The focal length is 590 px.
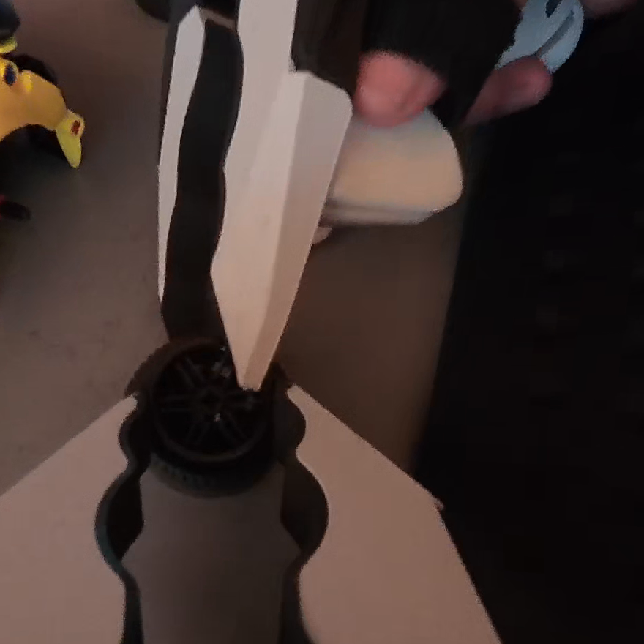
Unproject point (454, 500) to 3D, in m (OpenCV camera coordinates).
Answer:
(0.033, 0.047, 0.151)

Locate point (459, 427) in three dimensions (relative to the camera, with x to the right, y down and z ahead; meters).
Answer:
(0.036, 0.030, 0.165)

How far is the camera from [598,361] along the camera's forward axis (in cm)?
17.4

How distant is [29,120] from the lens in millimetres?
185

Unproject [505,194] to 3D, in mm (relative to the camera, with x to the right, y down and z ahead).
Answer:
(57, -37, 218)

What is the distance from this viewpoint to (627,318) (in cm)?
18.2

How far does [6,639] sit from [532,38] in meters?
0.21

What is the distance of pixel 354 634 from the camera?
6.9 centimetres

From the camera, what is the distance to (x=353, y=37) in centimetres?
13.4

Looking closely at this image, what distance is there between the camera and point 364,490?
98mm

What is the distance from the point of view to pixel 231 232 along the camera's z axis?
135 millimetres

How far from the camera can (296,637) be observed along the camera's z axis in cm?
7.0

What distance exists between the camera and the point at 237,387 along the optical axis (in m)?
0.14
